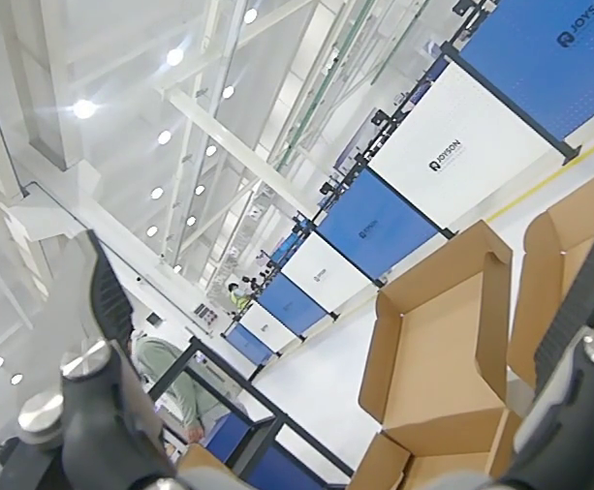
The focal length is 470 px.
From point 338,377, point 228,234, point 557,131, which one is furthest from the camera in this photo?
point 228,234

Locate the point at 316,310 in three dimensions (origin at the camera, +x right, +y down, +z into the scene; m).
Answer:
(0.316, 0.778, 5.971)

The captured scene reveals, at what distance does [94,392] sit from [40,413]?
0.011 meters

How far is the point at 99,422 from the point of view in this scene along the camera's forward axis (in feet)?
0.255

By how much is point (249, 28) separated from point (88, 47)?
2.013 meters

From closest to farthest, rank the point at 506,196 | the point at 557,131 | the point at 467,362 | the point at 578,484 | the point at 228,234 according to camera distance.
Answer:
the point at 578,484 < the point at 467,362 < the point at 557,131 < the point at 506,196 < the point at 228,234

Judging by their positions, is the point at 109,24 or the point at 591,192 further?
the point at 109,24

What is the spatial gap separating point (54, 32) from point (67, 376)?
4.508 meters

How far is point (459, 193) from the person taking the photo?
157.70 inches

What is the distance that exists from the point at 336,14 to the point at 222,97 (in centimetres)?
188.2

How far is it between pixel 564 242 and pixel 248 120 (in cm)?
629.8

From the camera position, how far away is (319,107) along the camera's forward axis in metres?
6.078

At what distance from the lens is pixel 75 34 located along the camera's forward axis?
400.7 cm

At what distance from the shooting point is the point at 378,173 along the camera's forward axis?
4409mm

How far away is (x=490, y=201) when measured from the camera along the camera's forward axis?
156.99 inches

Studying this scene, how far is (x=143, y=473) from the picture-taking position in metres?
0.072

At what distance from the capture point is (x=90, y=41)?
4190 millimetres

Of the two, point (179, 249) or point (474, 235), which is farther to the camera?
point (179, 249)

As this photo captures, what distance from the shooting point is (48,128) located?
4593mm

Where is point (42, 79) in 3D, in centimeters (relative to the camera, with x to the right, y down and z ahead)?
(-228.8, -151.5, 413.1)

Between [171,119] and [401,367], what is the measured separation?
19.141 ft

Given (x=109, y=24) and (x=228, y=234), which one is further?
(x=228, y=234)

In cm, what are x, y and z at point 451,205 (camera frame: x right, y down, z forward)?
(146.6, -39.0, 419.1)
